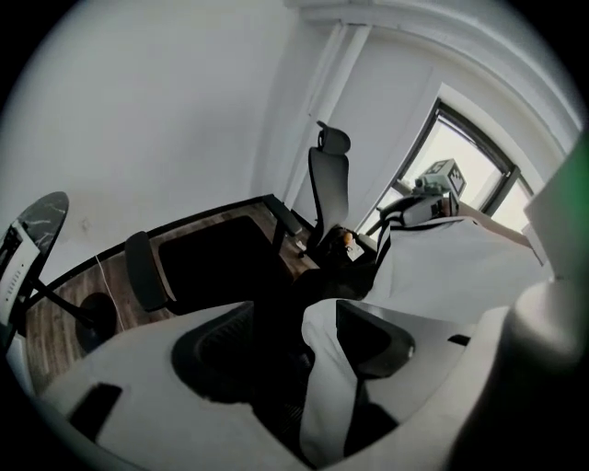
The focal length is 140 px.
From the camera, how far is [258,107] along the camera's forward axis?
3.032 ft

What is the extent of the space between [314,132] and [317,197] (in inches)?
28.44

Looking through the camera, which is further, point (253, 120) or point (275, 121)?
point (275, 121)

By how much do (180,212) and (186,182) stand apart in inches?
11.51

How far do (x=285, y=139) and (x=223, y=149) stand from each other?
0.700 metres

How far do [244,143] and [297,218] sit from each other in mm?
1006

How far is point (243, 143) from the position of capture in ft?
3.550

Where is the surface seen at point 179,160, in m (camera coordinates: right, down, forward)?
(-0.856, -0.551, 0.790)

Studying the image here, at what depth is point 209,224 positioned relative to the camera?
126.4 centimetres

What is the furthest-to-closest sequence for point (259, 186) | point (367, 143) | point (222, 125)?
point (259, 186)
point (367, 143)
point (222, 125)

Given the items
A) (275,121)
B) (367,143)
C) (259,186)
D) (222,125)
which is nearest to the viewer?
(222,125)

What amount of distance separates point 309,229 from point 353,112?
1272 millimetres

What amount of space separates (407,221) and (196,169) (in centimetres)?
134.2

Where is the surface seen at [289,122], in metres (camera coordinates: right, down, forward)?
(-0.055, -1.174, 1.232)

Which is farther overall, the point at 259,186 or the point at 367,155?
the point at 259,186

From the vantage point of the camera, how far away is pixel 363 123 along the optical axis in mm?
895

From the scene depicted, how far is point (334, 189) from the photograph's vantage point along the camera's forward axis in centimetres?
83.1

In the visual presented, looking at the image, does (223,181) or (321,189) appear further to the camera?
(223,181)

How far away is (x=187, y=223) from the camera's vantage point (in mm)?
1170

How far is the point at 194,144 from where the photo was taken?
0.799 m

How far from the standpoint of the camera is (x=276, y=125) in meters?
1.165

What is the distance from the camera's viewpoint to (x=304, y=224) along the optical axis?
66.34 inches

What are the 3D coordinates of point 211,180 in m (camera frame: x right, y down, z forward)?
(-0.758, -0.487, 1.108)
